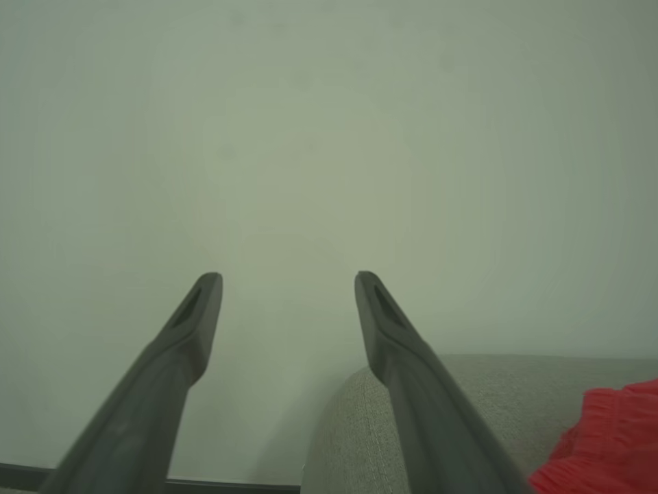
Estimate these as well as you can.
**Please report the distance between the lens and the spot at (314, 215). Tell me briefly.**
Looking through the camera, the spot at (314, 215) is about 346 millimetres away.

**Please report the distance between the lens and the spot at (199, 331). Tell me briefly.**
Looking through the camera, the spot at (199, 331) is about 84 millimetres away.

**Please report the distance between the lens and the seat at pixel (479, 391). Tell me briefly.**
Looking through the camera, the seat at pixel (479, 391) is about 284 millimetres away.

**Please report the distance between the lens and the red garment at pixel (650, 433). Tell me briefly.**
Looking through the camera, the red garment at pixel (650, 433) is about 132 millimetres away.

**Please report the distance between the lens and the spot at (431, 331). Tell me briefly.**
Looking through the camera, the spot at (431, 331) is about 394 millimetres away.

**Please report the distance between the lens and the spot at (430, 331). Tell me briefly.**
Looking through the camera, the spot at (430, 331) is about 394 millimetres away.

